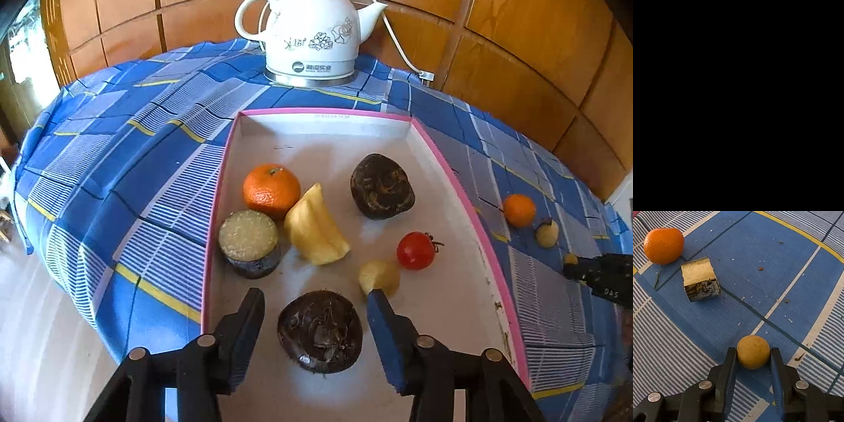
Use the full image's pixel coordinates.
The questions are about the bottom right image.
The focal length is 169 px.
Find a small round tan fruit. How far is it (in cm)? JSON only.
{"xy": [753, 355], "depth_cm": 10.8}
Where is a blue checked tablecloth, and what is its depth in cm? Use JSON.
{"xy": [839, 294], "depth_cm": 14.6}
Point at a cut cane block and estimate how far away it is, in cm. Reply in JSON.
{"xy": [700, 278], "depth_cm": 11.7}
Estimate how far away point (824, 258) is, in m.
0.163
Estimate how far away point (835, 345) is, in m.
0.127
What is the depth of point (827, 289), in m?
0.148
